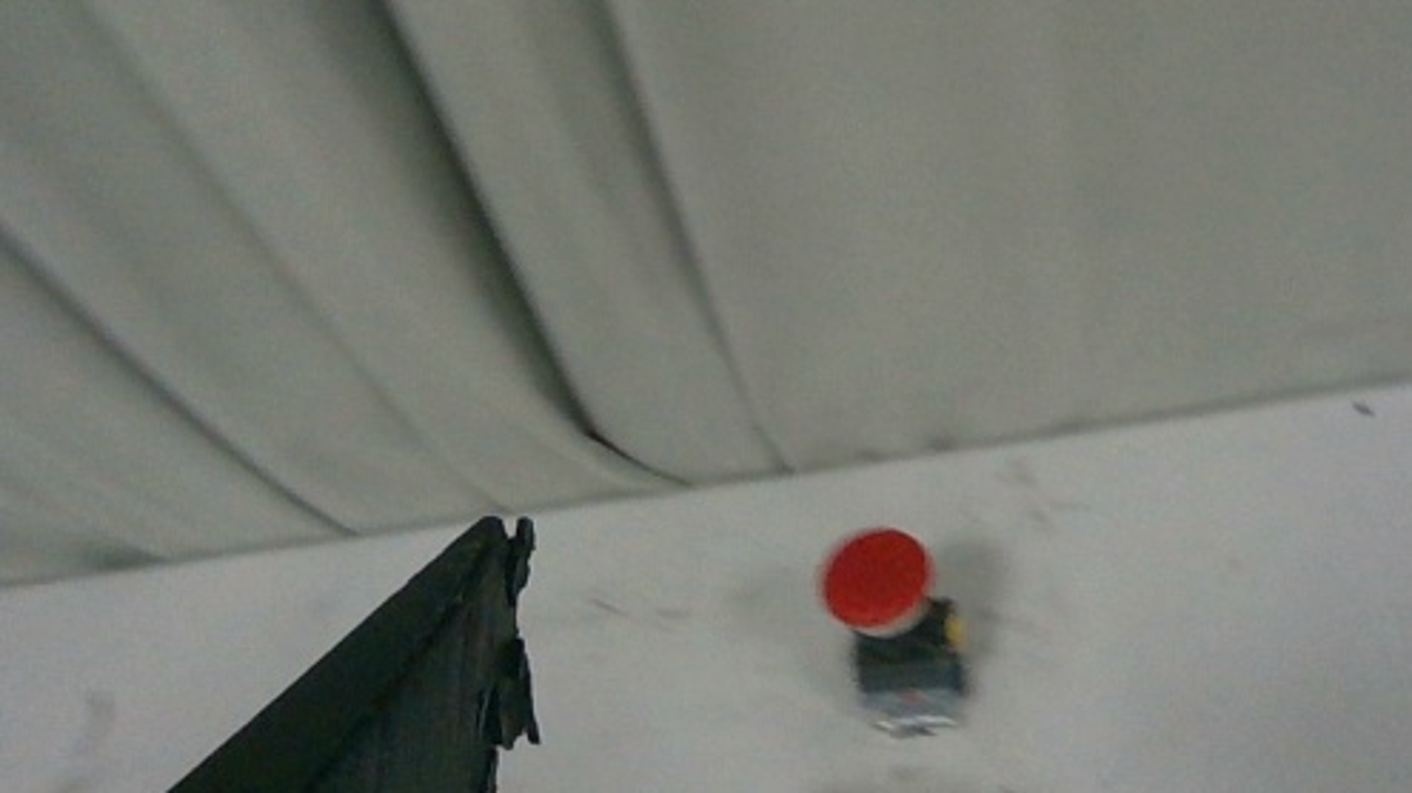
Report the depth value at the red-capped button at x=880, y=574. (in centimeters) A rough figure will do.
37 cm.
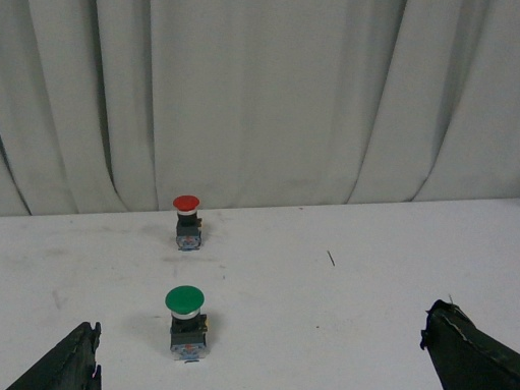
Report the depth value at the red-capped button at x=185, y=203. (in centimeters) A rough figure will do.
58 cm.
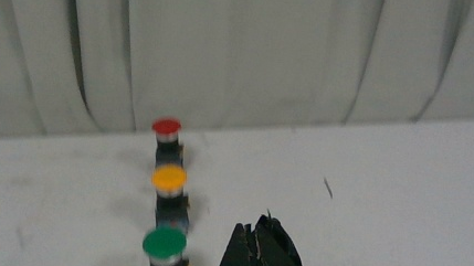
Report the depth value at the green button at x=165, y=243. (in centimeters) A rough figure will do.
38 cm.
